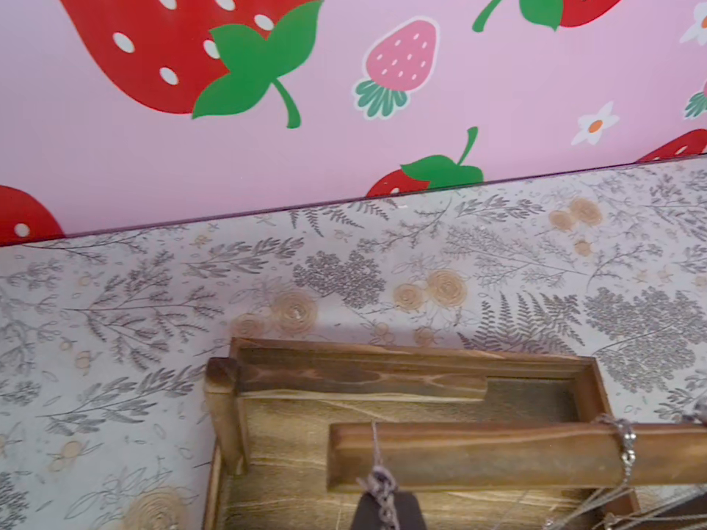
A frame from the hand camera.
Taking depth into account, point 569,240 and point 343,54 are 0.295 m apart.
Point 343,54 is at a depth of 0.399 m.
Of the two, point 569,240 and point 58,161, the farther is point 569,240.
